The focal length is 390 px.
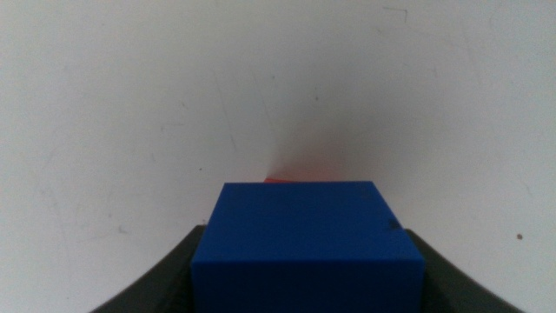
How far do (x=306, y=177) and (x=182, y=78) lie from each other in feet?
0.317

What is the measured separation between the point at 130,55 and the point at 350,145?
14.4 cm

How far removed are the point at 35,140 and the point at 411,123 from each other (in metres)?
0.228

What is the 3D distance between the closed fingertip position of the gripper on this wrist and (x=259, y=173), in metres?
0.123

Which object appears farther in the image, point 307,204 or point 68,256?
point 68,256

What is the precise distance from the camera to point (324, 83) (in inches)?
9.52

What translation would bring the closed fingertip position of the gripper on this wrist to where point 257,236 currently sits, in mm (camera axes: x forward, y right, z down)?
(1, -12, -8)

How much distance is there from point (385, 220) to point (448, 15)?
17.6 cm

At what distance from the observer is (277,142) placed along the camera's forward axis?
0.240 metres

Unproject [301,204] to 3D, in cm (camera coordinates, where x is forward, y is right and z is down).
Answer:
(14.6, 1.1, 1.7)

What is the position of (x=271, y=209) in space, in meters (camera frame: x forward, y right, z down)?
(0.140, 0.000, 0.018)

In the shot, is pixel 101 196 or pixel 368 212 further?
pixel 101 196

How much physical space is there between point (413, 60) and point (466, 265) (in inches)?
5.16

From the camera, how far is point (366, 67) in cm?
24.3

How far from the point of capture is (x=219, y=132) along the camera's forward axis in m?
0.239

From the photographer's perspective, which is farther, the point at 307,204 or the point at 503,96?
the point at 503,96

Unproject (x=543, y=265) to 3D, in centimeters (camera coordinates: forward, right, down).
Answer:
(24.6, 17.0, 6.7)

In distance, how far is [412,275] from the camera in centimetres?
9.7

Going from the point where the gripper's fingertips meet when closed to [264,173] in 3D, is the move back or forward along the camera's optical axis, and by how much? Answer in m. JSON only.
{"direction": "forward", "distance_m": 0.120}

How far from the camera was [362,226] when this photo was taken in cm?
12.5

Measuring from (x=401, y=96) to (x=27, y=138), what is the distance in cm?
22.7

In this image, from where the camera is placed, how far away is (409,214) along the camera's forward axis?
9.56 inches

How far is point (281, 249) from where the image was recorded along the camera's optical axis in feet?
0.369

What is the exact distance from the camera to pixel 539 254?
0.246m

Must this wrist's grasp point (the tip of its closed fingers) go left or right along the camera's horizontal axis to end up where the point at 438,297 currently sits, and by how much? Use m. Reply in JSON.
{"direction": "right", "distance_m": 0.028}
